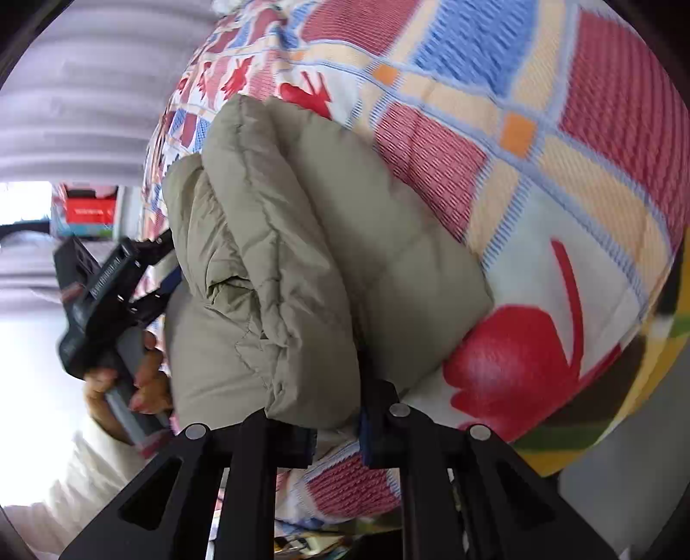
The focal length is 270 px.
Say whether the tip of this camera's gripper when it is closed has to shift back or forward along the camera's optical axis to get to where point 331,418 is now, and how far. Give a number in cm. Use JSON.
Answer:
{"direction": "back", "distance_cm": 4.2}

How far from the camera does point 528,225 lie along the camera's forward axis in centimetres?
8.6

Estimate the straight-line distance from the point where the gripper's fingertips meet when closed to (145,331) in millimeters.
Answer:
176

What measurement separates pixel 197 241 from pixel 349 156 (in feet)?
0.29

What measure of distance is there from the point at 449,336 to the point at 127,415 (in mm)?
241

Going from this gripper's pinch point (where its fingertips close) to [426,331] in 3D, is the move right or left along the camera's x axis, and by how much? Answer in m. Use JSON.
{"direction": "right", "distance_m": 0.037}

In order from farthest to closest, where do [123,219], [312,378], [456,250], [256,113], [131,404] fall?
[123,219]
[131,404]
[256,113]
[456,250]
[312,378]

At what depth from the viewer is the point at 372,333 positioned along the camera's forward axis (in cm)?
11.6

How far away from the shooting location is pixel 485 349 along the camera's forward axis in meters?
0.10

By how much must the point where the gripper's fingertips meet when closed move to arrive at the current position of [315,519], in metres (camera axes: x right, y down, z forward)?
(-0.026, 0.209, 0.082)

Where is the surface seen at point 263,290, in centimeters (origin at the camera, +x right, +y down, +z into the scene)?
(-2.6, -0.1, 9.0)

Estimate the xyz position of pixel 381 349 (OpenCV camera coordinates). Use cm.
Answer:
(1.9, 2.4, 11.5)

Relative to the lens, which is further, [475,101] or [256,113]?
[256,113]

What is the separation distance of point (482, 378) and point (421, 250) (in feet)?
0.21

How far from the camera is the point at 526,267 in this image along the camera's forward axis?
0.09 meters

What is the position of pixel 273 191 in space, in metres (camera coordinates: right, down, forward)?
(-0.027, -0.043, 0.103)

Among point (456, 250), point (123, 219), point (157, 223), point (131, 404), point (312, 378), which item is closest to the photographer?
point (312, 378)

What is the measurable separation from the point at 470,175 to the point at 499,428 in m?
0.12

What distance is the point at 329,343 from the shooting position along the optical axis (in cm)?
8.9

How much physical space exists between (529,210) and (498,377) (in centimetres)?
7.2

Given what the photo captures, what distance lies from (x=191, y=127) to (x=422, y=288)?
735 millimetres

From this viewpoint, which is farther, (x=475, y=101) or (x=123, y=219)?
(x=123, y=219)

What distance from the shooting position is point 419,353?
0.363 ft

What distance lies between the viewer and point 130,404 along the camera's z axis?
0.508 feet

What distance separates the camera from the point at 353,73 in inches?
5.72

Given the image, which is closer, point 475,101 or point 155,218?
point 475,101

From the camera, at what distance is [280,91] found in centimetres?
21.4
